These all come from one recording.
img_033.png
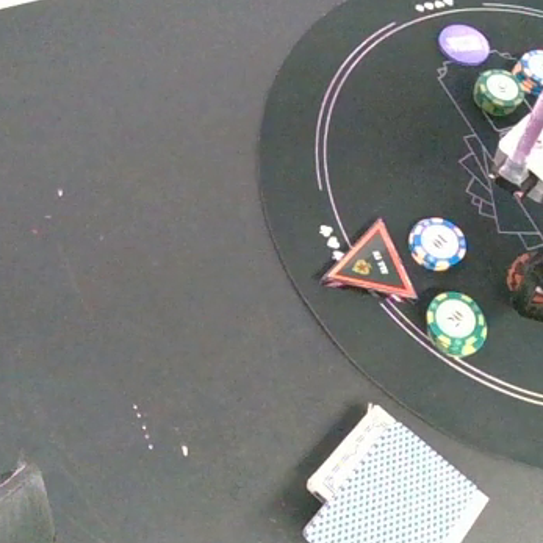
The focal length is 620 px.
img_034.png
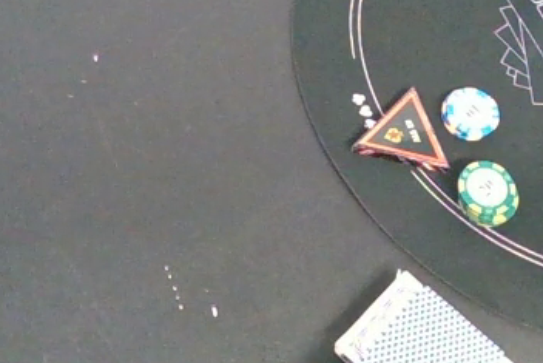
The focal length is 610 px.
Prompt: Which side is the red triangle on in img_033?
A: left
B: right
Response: B

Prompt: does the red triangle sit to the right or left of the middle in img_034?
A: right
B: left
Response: A

